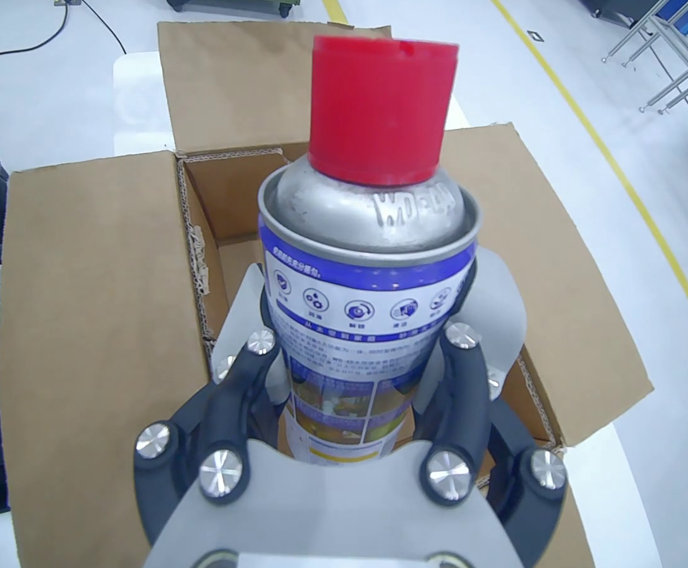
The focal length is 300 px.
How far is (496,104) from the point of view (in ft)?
5.26

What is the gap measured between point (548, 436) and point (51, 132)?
1530mm

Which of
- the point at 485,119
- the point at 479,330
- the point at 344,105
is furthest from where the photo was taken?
the point at 485,119

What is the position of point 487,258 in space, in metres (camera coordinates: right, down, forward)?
(0.049, -0.009, 0.101)

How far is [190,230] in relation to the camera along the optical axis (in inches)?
8.93

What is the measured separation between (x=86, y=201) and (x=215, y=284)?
114mm

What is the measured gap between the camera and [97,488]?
165mm

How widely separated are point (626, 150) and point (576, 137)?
455mm

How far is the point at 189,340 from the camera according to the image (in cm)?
19.7

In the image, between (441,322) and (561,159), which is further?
(561,159)

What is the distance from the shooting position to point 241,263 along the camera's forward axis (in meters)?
0.38

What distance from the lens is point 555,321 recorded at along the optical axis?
0.25 m

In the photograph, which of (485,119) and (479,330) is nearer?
(479,330)

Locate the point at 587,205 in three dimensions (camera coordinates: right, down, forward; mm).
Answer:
(1324, -421, 1513)

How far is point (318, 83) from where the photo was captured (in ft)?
0.21

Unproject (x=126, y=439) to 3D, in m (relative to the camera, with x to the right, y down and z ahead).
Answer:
(-0.126, 0.090, 0.175)

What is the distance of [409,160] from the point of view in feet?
0.22

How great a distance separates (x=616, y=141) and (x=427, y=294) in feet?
8.70

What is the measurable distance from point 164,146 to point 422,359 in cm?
47.7

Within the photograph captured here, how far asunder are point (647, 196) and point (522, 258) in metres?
2.30

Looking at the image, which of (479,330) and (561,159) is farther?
(561,159)

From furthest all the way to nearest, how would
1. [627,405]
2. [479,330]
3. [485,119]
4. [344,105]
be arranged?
[485,119] → [627,405] → [479,330] → [344,105]

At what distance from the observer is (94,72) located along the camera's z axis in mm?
1064
